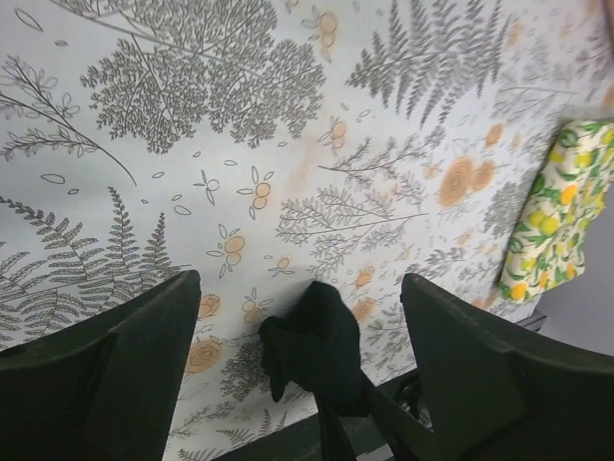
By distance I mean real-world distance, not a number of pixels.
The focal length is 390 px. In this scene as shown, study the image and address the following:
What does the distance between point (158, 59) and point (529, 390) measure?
0.17m

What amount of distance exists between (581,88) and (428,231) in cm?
23.7

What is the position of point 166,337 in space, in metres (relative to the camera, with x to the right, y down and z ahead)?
(-0.042, 0.032, 0.115)

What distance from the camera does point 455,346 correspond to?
0.10 meters

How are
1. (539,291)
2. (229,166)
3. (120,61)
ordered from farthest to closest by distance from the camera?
(539,291)
(229,166)
(120,61)

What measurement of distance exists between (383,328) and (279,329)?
0.510 feet

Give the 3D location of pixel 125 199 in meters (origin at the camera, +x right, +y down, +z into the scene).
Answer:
(-0.086, -0.015, 0.185)

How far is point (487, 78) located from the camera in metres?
0.31

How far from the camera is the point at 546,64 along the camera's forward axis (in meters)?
0.35

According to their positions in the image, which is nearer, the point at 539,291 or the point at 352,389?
the point at 352,389

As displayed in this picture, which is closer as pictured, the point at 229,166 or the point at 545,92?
the point at 229,166

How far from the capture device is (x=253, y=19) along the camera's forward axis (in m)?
0.18

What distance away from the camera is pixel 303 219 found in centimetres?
25.7

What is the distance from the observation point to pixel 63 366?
6.7 centimetres

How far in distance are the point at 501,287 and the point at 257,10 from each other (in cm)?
44.2

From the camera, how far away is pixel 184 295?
13.2cm

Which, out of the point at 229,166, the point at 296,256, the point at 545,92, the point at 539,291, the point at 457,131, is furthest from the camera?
the point at 539,291

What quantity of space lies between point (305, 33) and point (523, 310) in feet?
1.93

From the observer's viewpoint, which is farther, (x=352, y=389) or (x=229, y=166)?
(x=352, y=389)

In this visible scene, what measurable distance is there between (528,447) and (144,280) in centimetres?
18.9

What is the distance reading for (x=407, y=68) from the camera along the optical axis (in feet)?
0.83

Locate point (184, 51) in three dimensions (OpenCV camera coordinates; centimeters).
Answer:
(-5.4, -7.9, 17.2)

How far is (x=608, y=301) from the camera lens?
24.04 inches
